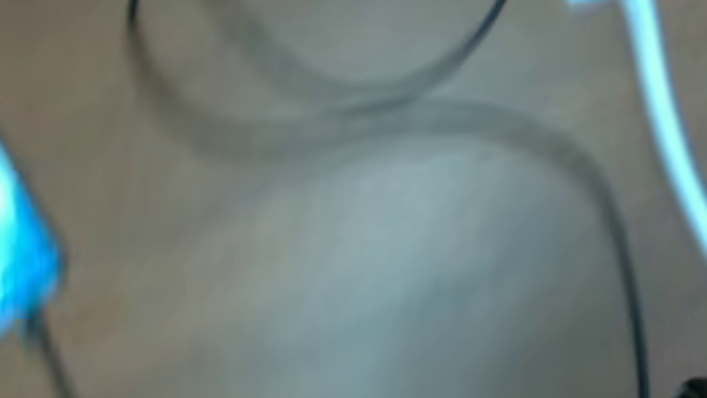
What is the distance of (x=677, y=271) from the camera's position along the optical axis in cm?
40.9

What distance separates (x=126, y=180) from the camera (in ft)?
1.49

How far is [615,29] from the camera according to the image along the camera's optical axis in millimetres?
425

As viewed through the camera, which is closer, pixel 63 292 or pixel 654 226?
pixel 654 226

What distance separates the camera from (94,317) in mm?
447

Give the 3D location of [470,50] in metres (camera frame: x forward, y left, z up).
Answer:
(0.434, -0.067, 0.086)

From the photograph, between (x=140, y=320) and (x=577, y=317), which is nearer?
(x=577, y=317)

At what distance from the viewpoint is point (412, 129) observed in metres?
0.43

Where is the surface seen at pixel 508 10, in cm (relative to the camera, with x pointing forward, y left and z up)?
(43.4, -8.9, 10.9)

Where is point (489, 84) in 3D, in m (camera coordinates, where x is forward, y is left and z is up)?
(0.431, -0.077, 0.065)

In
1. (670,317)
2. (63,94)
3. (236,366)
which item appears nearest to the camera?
(670,317)

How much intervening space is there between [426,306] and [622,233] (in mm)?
111

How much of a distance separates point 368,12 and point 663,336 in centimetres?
23.9

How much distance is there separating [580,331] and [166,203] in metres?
0.24

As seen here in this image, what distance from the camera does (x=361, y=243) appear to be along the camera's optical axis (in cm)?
43.1

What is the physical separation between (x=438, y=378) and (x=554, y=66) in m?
0.18

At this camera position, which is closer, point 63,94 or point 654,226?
point 654,226

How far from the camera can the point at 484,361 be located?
417 mm

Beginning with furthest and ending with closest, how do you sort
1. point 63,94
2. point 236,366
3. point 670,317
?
point 63,94, point 236,366, point 670,317

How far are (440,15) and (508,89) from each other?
59mm

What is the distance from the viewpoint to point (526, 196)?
42.2 cm

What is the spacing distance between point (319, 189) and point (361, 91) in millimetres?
62

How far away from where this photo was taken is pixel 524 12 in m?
0.43
